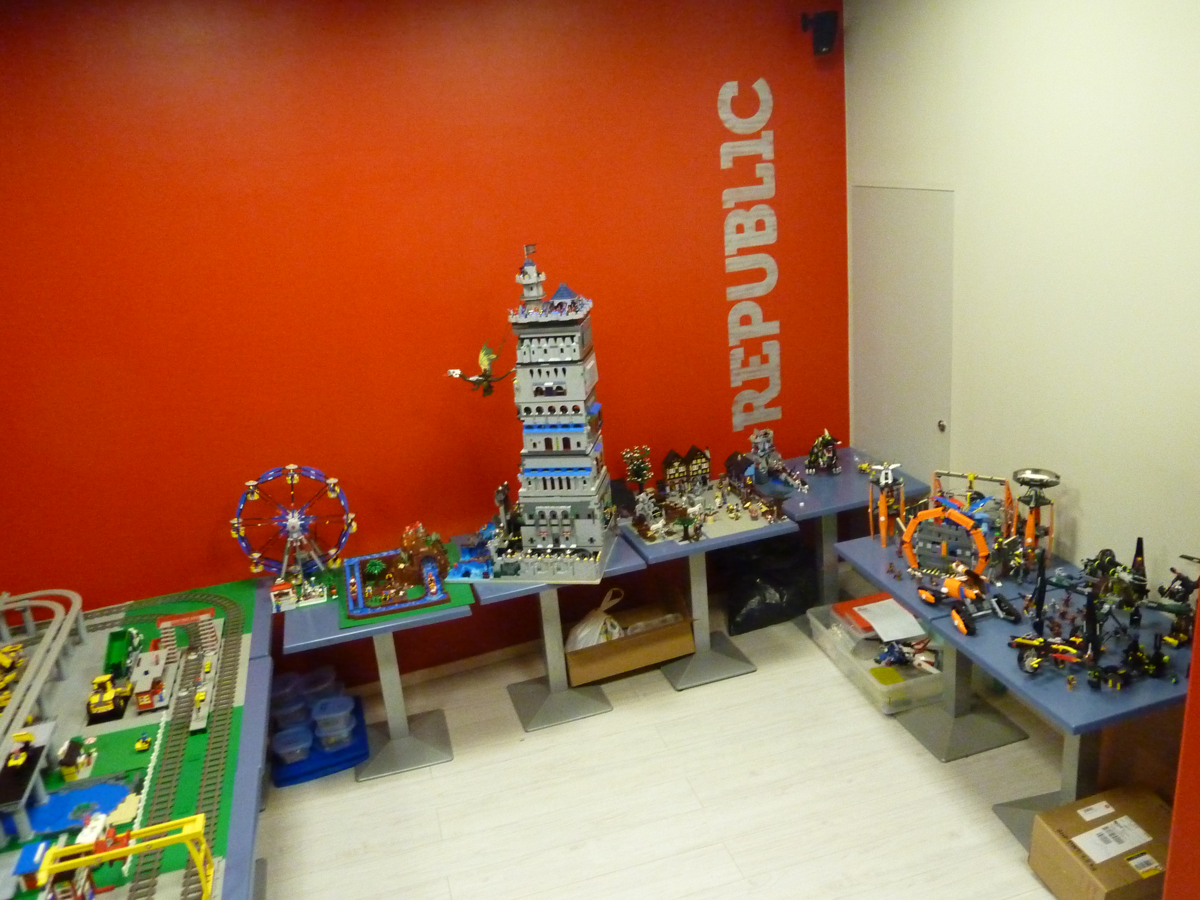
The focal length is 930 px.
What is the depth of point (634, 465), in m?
4.26
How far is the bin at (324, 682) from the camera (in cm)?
423.7
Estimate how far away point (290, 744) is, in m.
3.95
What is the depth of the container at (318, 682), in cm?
423.7
